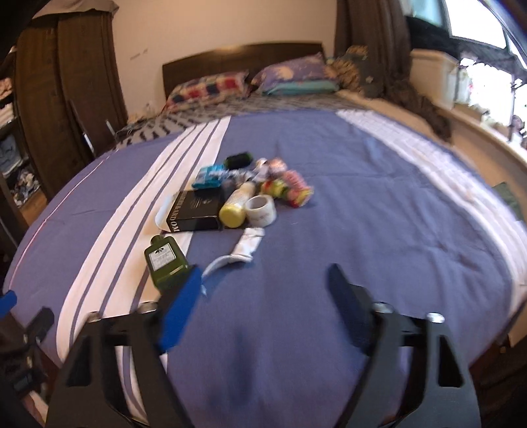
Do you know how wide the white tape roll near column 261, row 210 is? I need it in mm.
About 36 millimetres.

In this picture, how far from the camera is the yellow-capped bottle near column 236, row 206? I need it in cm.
I'd estimate 24.4 centimetres.

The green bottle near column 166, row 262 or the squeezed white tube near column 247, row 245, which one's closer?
That would be the green bottle.

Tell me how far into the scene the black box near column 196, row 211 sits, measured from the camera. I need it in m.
Its depth is about 0.255 metres.

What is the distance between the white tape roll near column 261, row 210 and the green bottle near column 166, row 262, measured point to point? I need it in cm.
Roughly 12.0 centimetres in a straight line.

